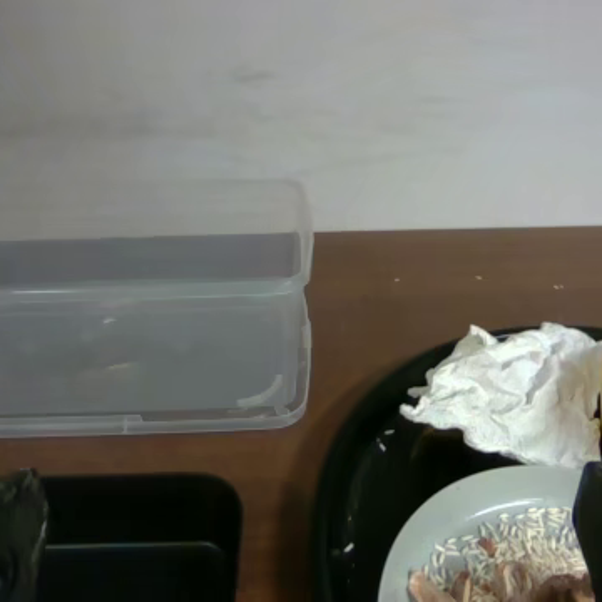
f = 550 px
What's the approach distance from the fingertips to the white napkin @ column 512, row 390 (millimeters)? Projected onto the approach axis, the distance from the fingertips to the white napkin @ column 512, row 390 comes to 198 mm.
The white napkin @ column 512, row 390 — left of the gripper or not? No
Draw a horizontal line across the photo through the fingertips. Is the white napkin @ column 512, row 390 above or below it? In the photo, the white napkin @ column 512, row 390 is above the fingertips.
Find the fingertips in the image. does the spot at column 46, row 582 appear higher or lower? In the image, the spot at column 46, row 582 appears lower than the fingertips.
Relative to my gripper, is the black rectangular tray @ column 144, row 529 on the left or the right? The black rectangular tray @ column 144, row 529 is positioned to the gripper's left.
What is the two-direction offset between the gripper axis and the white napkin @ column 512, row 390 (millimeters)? In gripper coordinates, pointing the fingers straight at the white napkin @ column 512, row 390 calls for a shift of 118 mm to the right and 118 mm down.
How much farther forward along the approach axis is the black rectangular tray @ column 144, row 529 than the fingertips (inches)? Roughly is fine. The black rectangular tray @ column 144, row 529 lies ahead of the gripper tips, along the gripper axis, by 5 in.
